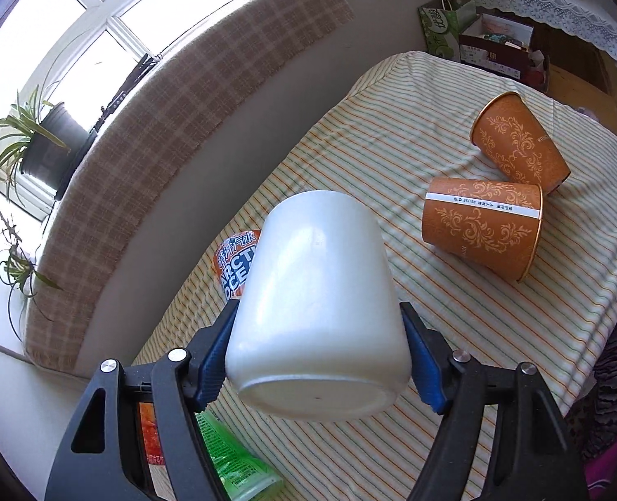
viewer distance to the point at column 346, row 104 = 296 mm
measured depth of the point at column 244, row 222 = 294 mm
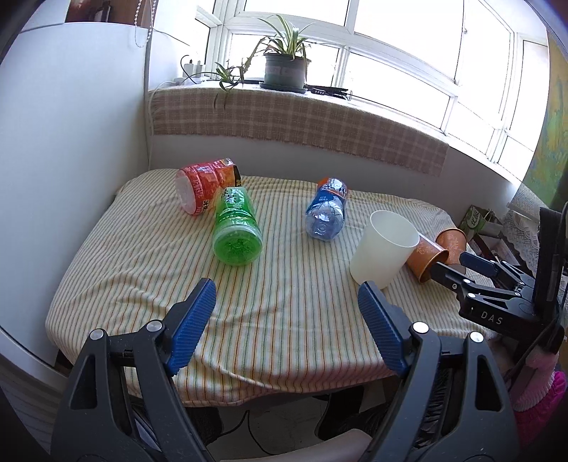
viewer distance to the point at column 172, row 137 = 508 mm
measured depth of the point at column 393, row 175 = 597 mm
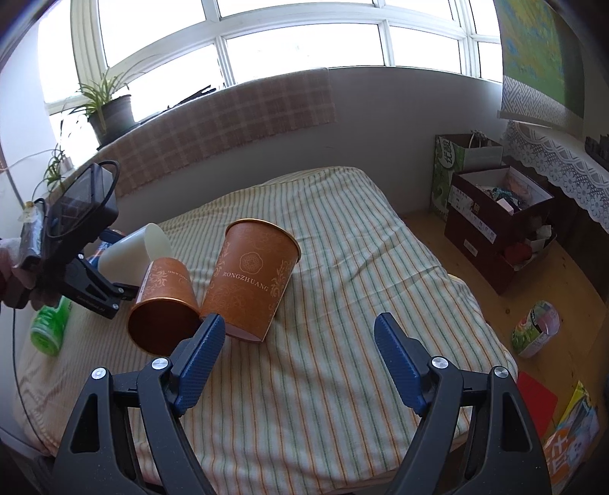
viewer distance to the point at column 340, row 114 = 427 mm
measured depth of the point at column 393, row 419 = 115 mm
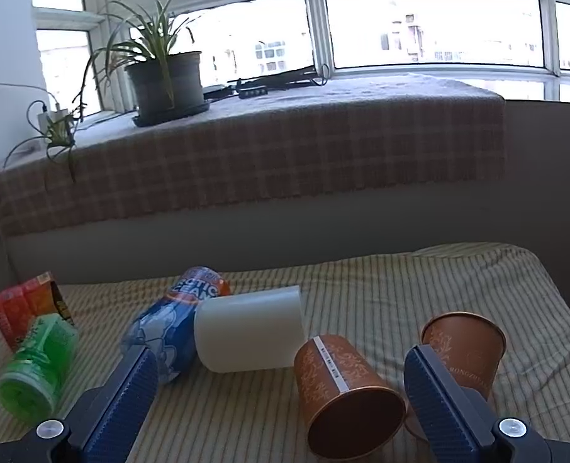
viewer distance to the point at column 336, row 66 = 1187 mm
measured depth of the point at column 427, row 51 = 1147 mm
